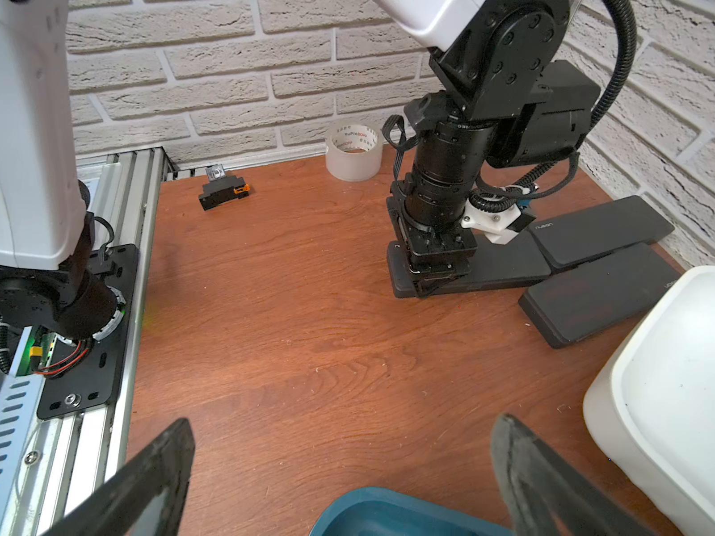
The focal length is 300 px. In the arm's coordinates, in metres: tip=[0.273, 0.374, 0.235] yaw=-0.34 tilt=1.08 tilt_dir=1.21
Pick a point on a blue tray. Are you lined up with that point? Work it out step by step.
Blue tray: pixel (418, 518)
Going straight down, the gripper lands at: (338, 474)
Error right in the image ≈ 0.058 m
Error up in the image ≈ -0.026 m
Image right, in the arm's axes = (cos(yaw), sin(yaw)) = (cos(-0.34), sin(-0.34)) = (0.943, -0.333)
Image up, in the arm's axes = (-sin(yaw), cos(yaw)) = (0.333, 0.943)
Move = error right × image right + error up × image up = 0.058 × (0.943, -0.333) + (-0.026) × (0.333, 0.943) = (0.046, -0.044) m
Target = tip + move = (0.273, 0.374) + (0.046, -0.044) = (0.319, 0.330) m
Length of the move = √(0.046² + (-0.044)²) = 0.064 m
Lined up (within 0.02 m)? 0.064 ≥ 0.02, so no
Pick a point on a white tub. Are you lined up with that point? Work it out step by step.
White tub: pixel (687, 400)
Going straight down, the gripper lands at: (338, 474)
Error right in the image ≈ 0.359 m
Error up in the image ≈ 0.062 m
Image right, in the arm's axes = (cos(yaw), sin(yaw)) = (cos(-0.34), sin(-0.34)) = (0.943, -0.333)
Image up, in the arm's axes = (-sin(yaw), cos(yaw)) = (0.333, 0.943)
Move = error right × image right + error up × image up = 0.359 × (0.943, -0.333) + 0.062 × (0.333, 0.943) = (0.359, -0.061) m
Target = tip + move = (0.273, 0.374) + (0.359, -0.061) = (0.632, 0.313) m
Length of the move = √(0.359² + (-0.061)²) = 0.364 m
Lined up (within 0.02 m)? 0.364 ≥ 0.02, so no
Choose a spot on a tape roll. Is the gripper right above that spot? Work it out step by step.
Tape roll: pixel (353, 166)
Going straight down, the gripper lands at: (338, 474)
Error right in the image ≈ 0.014 m
Error up in the image ≈ 0.386 m
Image right, in the arm's axes = (cos(yaw), sin(yaw)) = (cos(-0.34), sin(-0.34)) = (0.943, -0.333)
Image up, in the arm's axes = (-sin(yaw), cos(yaw)) = (0.333, 0.943)
Move = error right × image right + error up × image up = 0.014 × (0.943, -0.333) + 0.386 × (0.333, 0.943) = (0.142, 0.359) m
Target = tip + move = (0.273, 0.374) + (0.142, 0.359) = (0.415, 0.733) m
Length of the move = √(0.142² + 0.359²) = 0.386 m
Lined up (within 0.02 m)? 0.386 ≥ 0.02, so no
